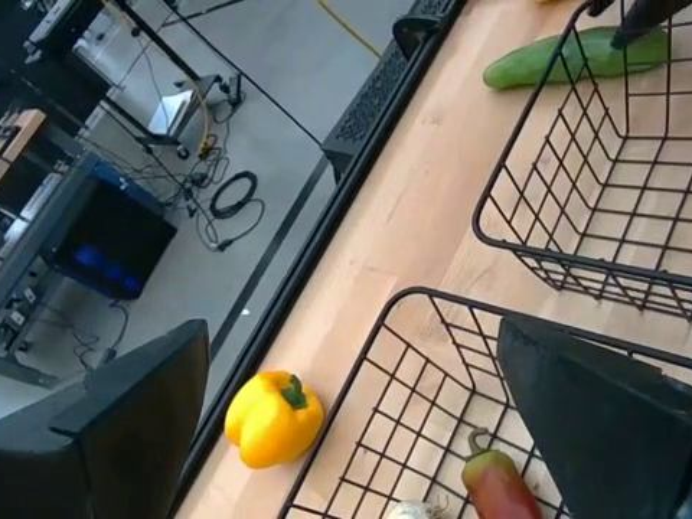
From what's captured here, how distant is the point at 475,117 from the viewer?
0.537 meters

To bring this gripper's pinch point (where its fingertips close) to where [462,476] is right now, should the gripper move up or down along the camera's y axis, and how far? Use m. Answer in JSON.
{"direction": "down", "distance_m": 0.130}

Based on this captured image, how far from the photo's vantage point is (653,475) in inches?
2.65

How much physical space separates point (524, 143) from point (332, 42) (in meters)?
2.562

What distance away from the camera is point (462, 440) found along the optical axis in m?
0.371

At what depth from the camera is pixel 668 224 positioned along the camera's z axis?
1.222 feet

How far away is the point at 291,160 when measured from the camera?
2333mm

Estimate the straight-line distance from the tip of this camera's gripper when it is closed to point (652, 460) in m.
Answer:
0.060

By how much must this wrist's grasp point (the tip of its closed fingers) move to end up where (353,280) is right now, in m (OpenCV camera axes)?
(0.007, 0.003, 0.401)

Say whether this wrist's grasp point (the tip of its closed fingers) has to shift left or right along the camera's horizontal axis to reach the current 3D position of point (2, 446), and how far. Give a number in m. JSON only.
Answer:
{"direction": "left", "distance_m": 0.041}

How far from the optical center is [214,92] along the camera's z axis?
3.270 meters

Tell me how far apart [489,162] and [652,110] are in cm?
14.0

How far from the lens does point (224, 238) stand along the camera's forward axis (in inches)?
90.87

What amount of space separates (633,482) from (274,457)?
37.3 centimetres

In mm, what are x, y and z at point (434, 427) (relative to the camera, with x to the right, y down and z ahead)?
(72, 137, 386)

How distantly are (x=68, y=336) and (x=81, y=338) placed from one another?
17.0 cm

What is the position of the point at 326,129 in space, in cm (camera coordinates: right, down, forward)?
(-10.0, -64.3, 230.9)

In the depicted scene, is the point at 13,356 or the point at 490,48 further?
the point at 13,356

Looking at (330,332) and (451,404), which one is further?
(330,332)

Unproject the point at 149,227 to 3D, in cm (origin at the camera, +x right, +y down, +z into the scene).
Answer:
(-111.4, -18.3, 255.7)

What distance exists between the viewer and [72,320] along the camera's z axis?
2.789 meters

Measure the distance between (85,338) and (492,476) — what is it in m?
2.813

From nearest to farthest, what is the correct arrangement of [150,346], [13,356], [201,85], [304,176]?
[150,346] < [304,176] < [13,356] < [201,85]

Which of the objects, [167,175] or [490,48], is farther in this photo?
[167,175]

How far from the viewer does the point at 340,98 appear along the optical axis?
2386 mm

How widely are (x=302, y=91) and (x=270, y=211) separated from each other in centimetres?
86.2

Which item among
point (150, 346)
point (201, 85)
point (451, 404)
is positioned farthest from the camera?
point (201, 85)
